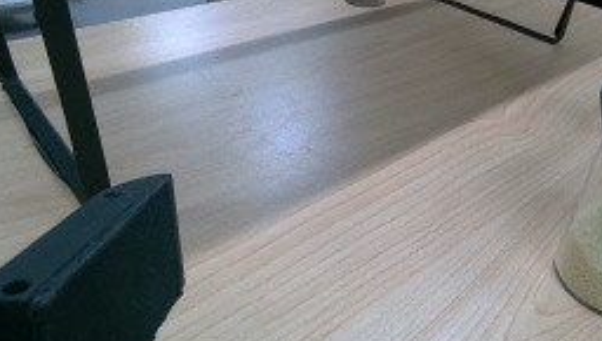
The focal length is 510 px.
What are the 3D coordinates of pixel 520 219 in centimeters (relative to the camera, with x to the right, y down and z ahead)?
(15.5, 3.5, 34.6)

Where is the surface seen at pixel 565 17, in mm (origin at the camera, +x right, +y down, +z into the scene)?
(329, -190, 599)

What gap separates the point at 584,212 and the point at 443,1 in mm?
536

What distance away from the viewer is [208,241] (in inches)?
13.17

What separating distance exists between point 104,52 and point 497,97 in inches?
16.35

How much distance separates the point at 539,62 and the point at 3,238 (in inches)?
21.33

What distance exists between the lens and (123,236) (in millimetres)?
76

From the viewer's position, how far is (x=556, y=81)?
529mm

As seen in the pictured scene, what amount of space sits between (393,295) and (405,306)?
10 millimetres

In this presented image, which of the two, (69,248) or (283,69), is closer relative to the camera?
(69,248)

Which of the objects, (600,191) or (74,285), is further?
(600,191)

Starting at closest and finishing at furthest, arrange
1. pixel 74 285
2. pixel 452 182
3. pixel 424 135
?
1. pixel 74 285
2. pixel 452 182
3. pixel 424 135

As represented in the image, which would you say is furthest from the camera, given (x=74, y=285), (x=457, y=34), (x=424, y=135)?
(x=457, y=34)

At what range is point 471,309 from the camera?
11.22 inches

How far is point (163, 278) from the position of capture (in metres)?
0.09

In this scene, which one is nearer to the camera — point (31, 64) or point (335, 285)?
point (335, 285)

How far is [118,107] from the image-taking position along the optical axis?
0.47 m

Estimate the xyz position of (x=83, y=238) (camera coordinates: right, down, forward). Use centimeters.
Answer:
(-2.9, 0.9, 7.3)

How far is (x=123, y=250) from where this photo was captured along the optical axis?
7.6 centimetres

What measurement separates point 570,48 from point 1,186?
0.61 metres

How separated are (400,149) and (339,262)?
141mm

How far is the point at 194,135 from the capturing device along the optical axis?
438mm

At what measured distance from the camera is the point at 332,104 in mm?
483
